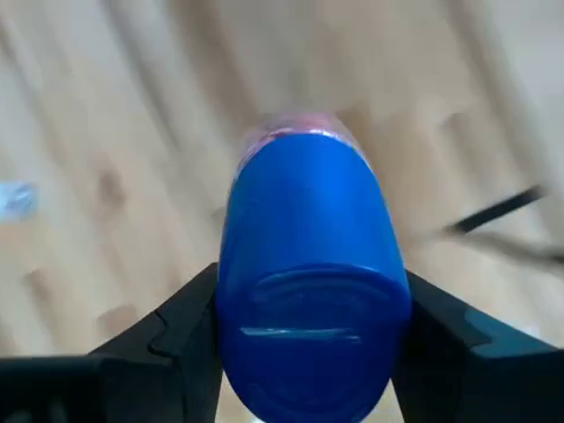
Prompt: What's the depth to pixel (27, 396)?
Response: Roughly 3.4 centimetres.

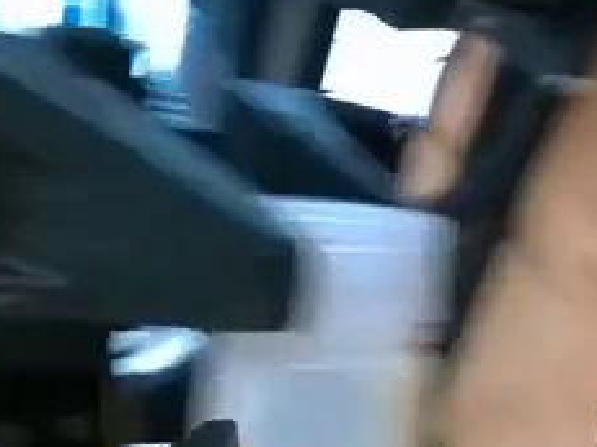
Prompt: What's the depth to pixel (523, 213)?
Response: Roughly 57.4 centimetres.

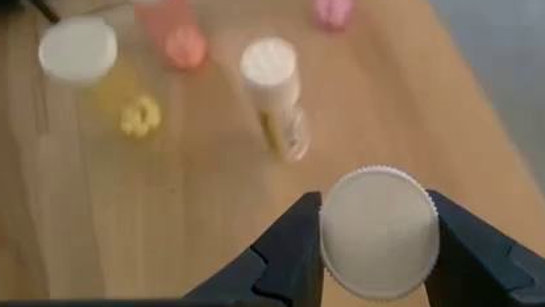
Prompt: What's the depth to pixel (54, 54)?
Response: Roughly 16.8 centimetres.

